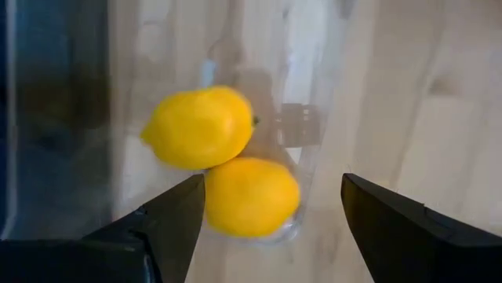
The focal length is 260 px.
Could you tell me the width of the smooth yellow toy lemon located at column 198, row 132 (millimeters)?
46mm wide.
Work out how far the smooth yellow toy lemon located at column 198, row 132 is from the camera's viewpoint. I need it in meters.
Roughly 0.144m from the viewpoint.
